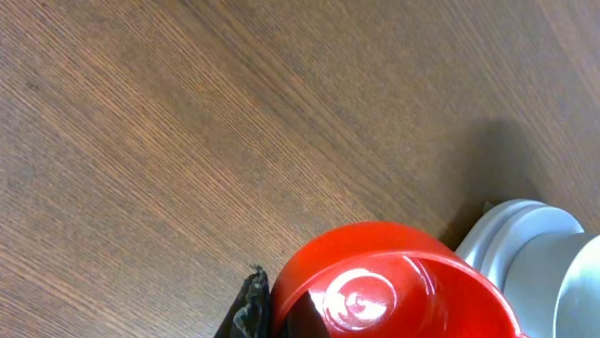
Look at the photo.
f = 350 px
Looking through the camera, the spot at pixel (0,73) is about 17.9 cm away.
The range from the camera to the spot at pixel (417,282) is 9.7 cm.
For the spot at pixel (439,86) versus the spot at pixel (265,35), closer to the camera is the spot at pixel (265,35).
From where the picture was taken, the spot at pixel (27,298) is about 18.8 cm away.
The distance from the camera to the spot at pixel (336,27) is 26.4 cm.
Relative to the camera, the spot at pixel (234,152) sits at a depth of 23.5 cm.
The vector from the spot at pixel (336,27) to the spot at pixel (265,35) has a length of 5.7 cm.
